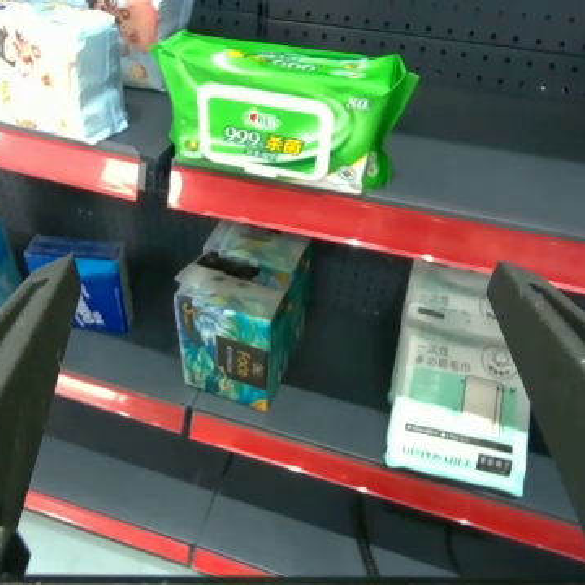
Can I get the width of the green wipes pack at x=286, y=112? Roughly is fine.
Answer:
110 mm
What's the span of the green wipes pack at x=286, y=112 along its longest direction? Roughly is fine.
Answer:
188 mm
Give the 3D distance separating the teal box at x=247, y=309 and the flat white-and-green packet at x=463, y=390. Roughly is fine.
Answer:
310 mm
